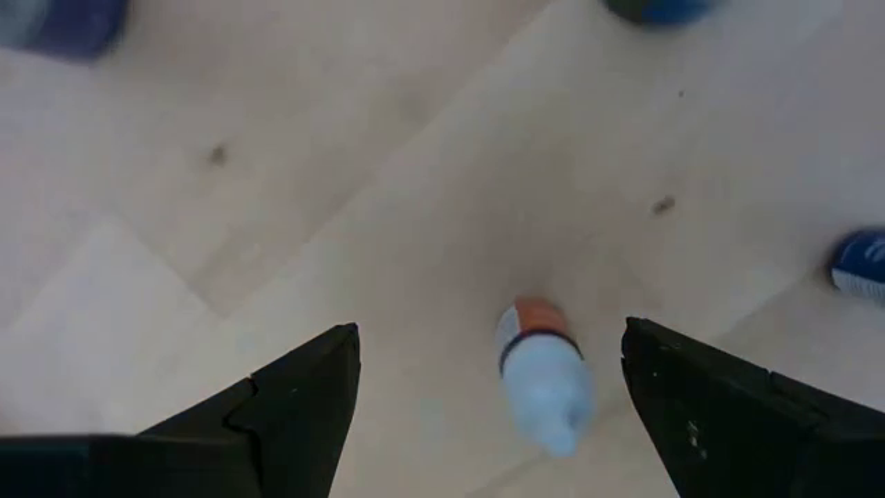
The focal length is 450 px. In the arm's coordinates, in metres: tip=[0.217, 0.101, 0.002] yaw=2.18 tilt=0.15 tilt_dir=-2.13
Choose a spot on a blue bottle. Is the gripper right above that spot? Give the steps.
Blue bottle: at (859, 257)
Going straight down, the gripper lands at: (486, 313)
Error right in the picture: about 0.086 m
Error up in the picture: about 0.018 m
Picture right, in the arm's axes = (cos(yaw), sin(yaw)) = (cos(2.18), sin(2.18)) = (-0.572, 0.820)
Picture up, in the arm's axes = (-sin(yaw), cos(yaw)) = (-0.820, -0.572)
Move = error right * picture right + error up * picture up = 0.086 * (-0.572, 0.820) + 0.018 * (-0.820, -0.572) = (-0.064, 0.060) m
Target = tip + move = (0.217, 0.101) + (-0.064, 0.060) = (0.153, 0.161) m
Length of the move = sqrt((-0.064)^2 + 0.060^2) = 0.088 m
Lined up (within 0.02 m)? 0.088 >= 0.02, so no
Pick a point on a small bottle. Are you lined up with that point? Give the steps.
Small bottle: at (545, 372)
Going straight down, the gripper lands at: (486, 313)
Error right in the picture: about 0.011 m
Error up in the picture: about 0.001 m
Picture right, in the arm's axes = (cos(yaw), sin(yaw)) = (cos(2.18), sin(2.18)) = (-0.572, 0.820)
Picture up, in the arm's axes = (-sin(yaw), cos(yaw)) = (-0.820, -0.572)
Move = error right * picture right + error up * picture up = 0.011 * (-0.572, 0.820) + 0.001 * (-0.820, -0.572) = (-0.007, 0.008) m
Target = tip + move = (0.217, 0.101) + (-0.007, 0.008) = (0.210, 0.109) m
Length of the move = sqrt((-0.007)^2 + 0.008^2) = 0.011 m
Lined up (within 0.02 m)? 0.011 < 0.02, so yes
